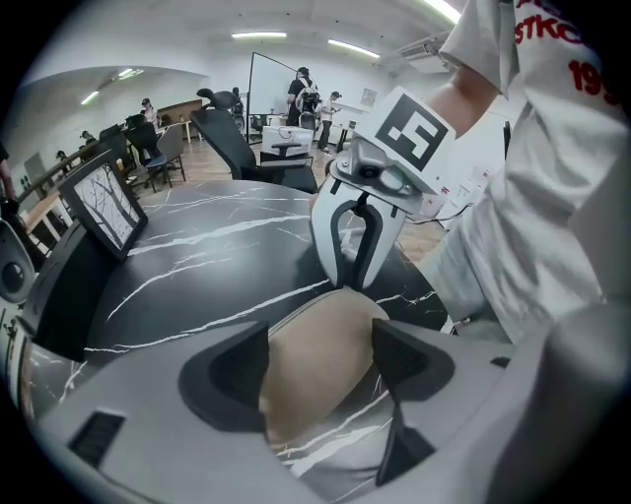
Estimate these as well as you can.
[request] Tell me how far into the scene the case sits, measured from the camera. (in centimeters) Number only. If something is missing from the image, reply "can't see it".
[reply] 9.1
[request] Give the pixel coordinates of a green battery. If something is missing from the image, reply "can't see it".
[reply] can't see it
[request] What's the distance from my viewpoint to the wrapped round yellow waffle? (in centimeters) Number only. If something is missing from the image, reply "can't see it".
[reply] can't see it
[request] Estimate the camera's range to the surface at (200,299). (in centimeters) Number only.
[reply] 14.2
